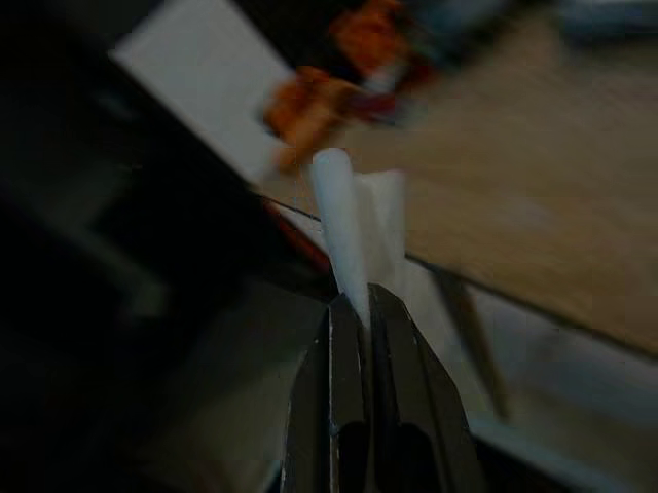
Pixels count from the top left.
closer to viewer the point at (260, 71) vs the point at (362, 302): point at (362, 302)
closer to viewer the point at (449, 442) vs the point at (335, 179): point at (449, 442)
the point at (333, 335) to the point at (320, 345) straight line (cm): 0.3
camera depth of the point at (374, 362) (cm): 8.0
